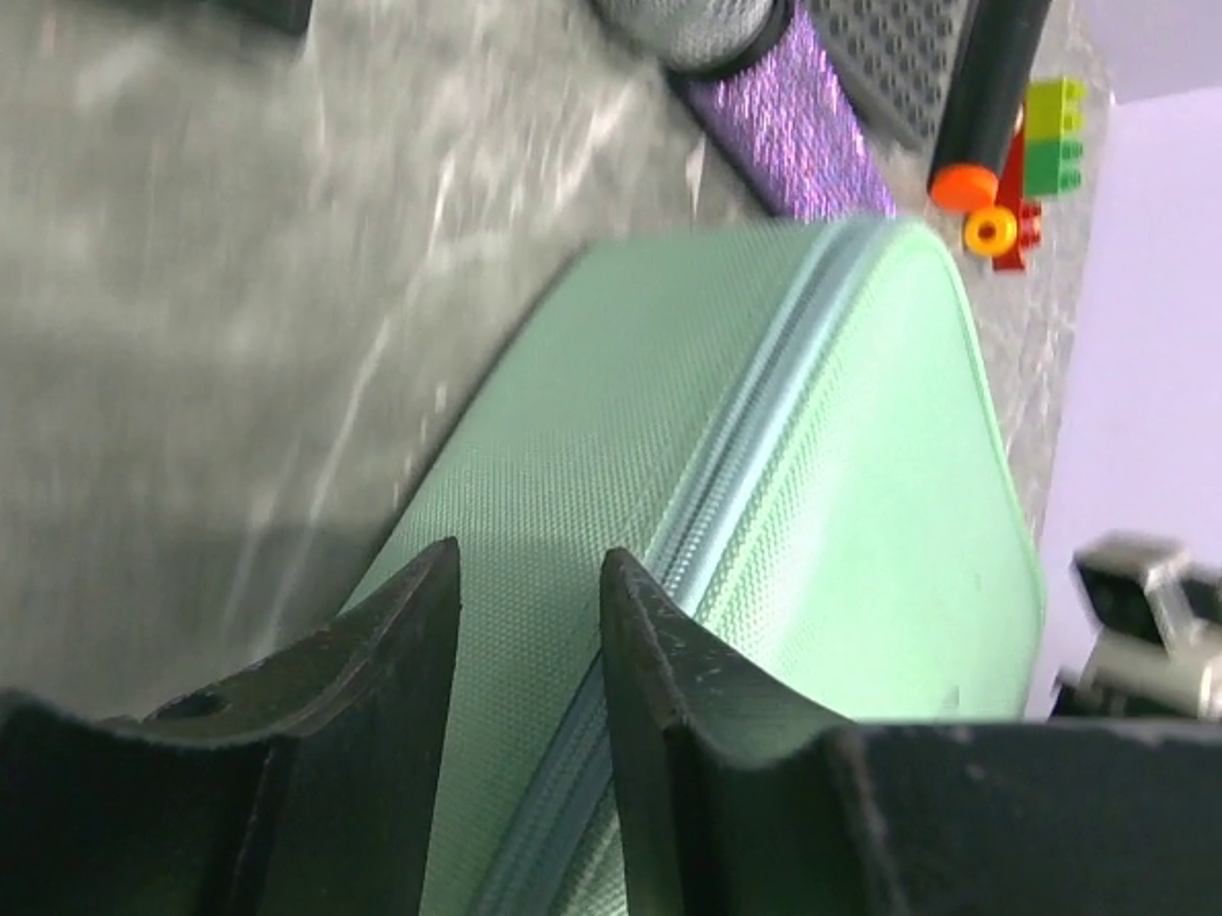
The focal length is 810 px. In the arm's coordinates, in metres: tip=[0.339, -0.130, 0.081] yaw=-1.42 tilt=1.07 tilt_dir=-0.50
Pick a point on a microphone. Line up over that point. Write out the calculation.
Microphone: pixel (736, 42)
Going straight down, the gripper lands at: (329, 517)
Offset right in the picture ≈ 0.110 m
Offset up in the picture ≈ 0.132 m
Picture right, in the arm's axes = (cos(yaw), sin(yaw)) = (cos(-1.42), sin(-1.42)) = (0.150, -0.989)
Picture up, in the arm's axes = (-sin(yaw), cos(yaw)) = (0.989, 0.150)
Move = offset right × picture right + offset up × picture up = 0.110 × (0.150, -0.989) + 0.132 × (0.989, 0.150) = (0.147, -0.089) m
Goal = tip + move = (0.339, -0.130) + (0.147, -0.089) = (0.486, -0.219) m
Length of the move = √(0.147² + (-0.089)²) = 0.172 m
Lined up before moving (within 0.02 m)? 0.172 ≥ 0.02, so no
